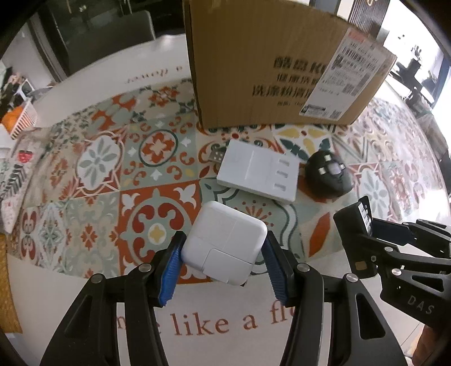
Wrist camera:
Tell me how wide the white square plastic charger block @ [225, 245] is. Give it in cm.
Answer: 4.3
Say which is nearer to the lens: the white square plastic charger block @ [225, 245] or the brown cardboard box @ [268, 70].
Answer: white square plastic charger block
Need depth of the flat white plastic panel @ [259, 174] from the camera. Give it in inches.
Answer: 6.3
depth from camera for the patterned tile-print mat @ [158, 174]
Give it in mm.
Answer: 178
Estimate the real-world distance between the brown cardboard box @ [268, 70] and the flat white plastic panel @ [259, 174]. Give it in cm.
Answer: 9.9
